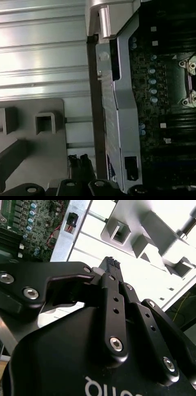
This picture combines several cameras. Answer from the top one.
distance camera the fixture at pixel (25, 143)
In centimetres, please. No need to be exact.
36 centimetres
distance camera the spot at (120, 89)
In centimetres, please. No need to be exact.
21 centimetres
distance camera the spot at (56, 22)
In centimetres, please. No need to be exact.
36 centimetres
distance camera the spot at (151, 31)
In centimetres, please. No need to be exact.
34 centimetres
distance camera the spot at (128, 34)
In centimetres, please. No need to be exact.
21 centimetres
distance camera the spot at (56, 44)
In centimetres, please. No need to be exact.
36 centimetres
